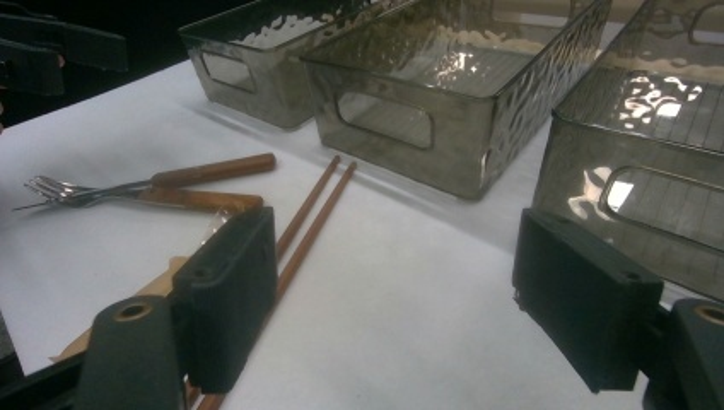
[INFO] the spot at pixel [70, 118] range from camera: 42.2 cm
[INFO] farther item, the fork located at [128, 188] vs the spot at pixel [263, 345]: the fork located at [128, 188]
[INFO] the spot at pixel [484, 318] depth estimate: 18.8 cm
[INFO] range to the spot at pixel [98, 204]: 29.5 cm
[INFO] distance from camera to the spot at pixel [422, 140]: 25.3 cm
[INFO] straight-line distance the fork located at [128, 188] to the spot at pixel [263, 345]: 18.9 cm
